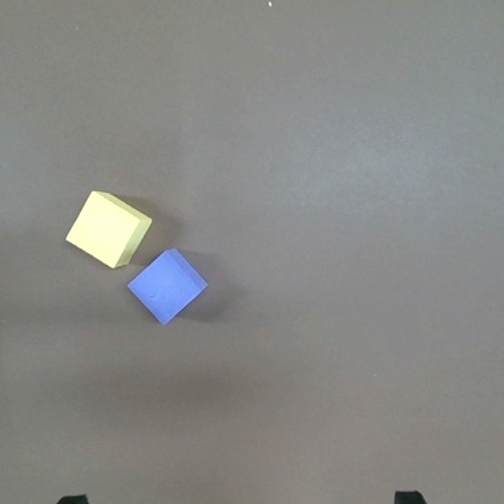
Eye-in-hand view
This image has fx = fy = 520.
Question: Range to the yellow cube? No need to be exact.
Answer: 56 cm

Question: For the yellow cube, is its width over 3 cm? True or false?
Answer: True

